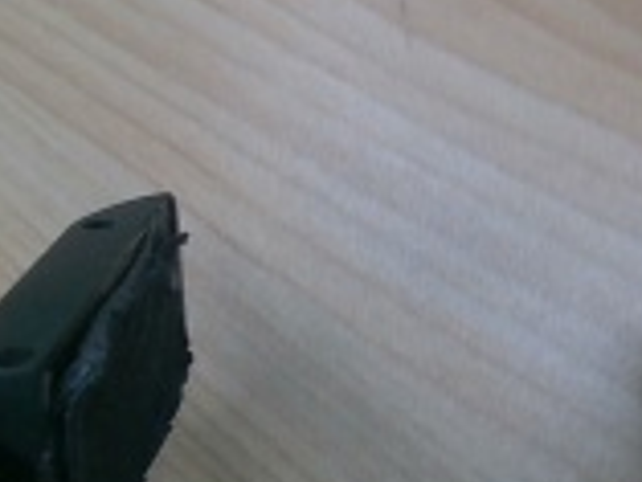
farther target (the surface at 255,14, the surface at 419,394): surface at 255,14
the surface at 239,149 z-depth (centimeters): 13.1
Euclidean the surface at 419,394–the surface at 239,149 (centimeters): 4.4
